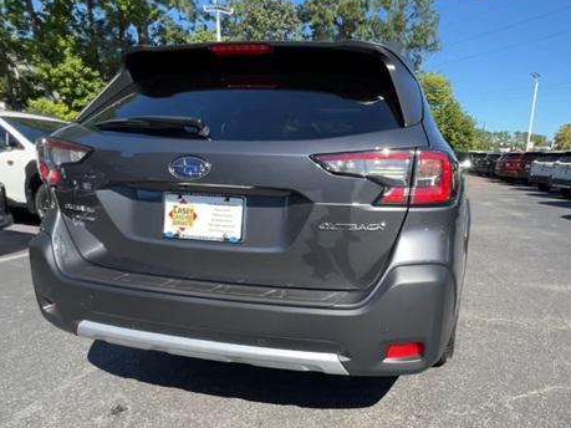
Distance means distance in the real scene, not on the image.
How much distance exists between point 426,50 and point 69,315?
44.8 m

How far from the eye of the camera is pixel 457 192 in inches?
77.6

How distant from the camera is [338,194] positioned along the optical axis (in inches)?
69.6

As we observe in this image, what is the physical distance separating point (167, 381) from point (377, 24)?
41.8 m

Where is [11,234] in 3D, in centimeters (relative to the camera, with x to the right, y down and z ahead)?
(-370, 28, 606)

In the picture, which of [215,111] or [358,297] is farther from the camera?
[215,111]

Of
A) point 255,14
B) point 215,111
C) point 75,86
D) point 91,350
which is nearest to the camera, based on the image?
point 215,111

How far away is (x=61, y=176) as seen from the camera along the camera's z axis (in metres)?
2.08

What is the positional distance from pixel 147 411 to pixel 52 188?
1.16 m

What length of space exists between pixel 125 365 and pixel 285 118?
1709mm

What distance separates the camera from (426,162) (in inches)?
71.6

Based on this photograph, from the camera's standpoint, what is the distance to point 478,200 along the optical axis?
1386 cm

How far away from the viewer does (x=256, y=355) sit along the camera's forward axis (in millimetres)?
1815

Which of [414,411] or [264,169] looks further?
[414,411]

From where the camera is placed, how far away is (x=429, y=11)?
4065cm

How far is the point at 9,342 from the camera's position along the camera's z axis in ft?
9.33

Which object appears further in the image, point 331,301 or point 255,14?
point 255,14

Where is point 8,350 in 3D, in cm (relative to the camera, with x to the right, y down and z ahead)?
(-170, 84, 275)

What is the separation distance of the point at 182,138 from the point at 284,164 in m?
0.46

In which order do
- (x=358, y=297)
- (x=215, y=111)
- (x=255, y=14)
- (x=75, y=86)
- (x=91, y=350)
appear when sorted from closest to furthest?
(x=358, y=297)
(x=215, y=111)
(x=91, y=350)
(x=75, y=86)
(x=255, y=14)

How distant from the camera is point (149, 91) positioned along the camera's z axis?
2.34 meters

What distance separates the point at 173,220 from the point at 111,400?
105cm

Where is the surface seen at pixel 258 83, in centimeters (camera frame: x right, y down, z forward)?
(-13, -61, 220)
